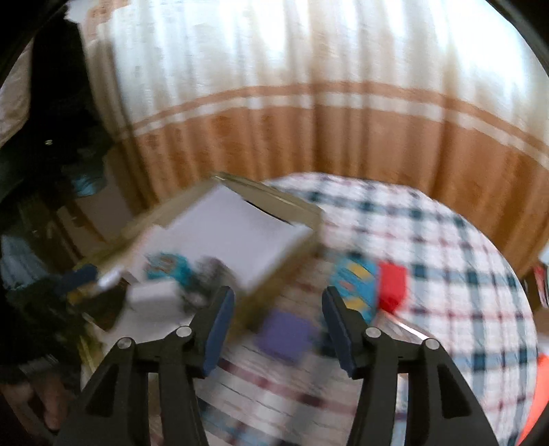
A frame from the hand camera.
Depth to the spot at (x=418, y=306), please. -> 174 mm.
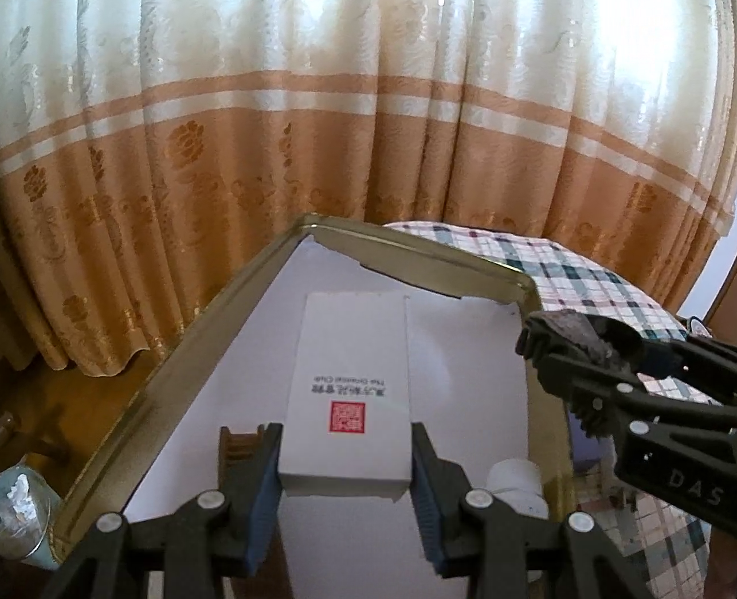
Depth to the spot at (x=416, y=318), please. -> 268 mm.
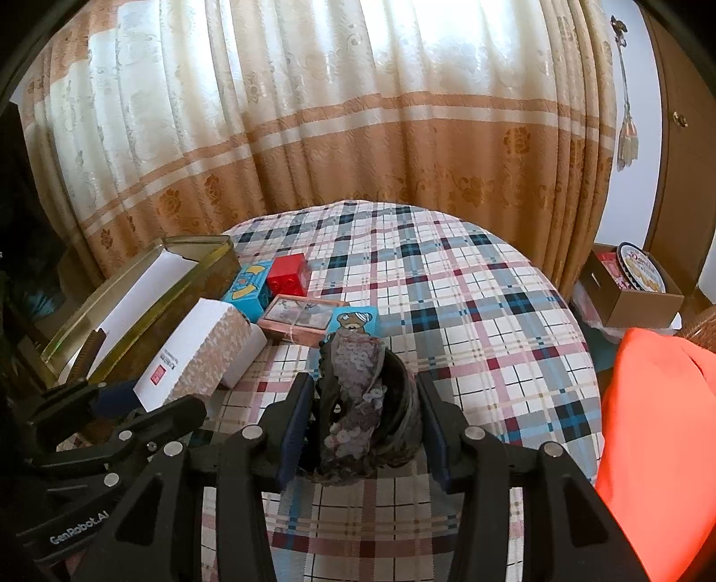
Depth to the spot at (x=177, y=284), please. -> 229 mm.
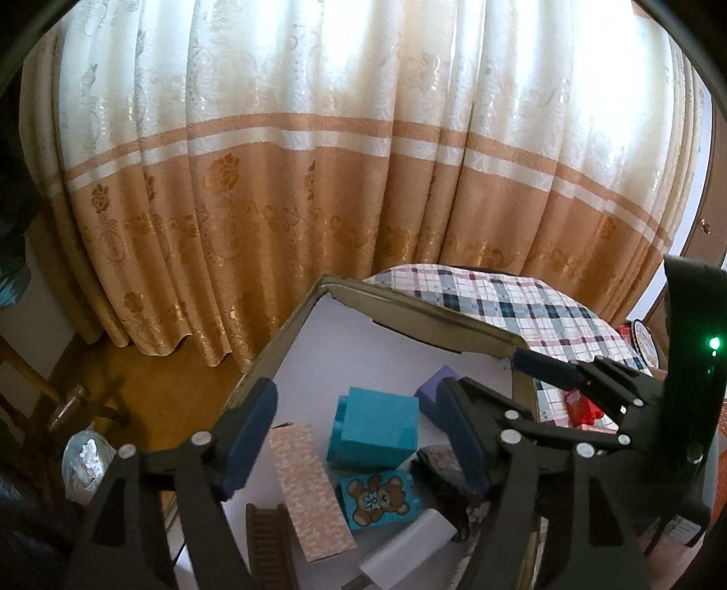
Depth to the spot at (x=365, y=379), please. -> 217 mm.
